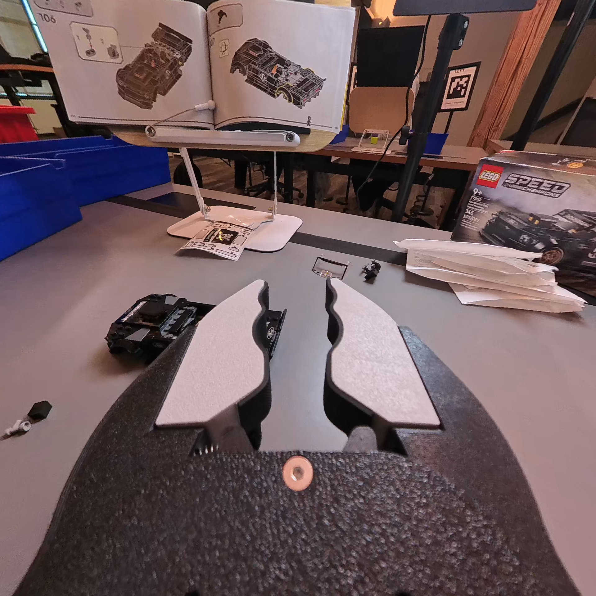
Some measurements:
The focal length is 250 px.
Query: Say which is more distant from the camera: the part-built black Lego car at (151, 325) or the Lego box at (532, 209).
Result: Lego box
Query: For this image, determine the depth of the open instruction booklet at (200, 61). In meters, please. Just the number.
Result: 0.316
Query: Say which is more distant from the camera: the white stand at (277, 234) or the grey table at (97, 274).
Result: white stand
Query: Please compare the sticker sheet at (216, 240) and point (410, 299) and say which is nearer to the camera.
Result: point (410, 299)
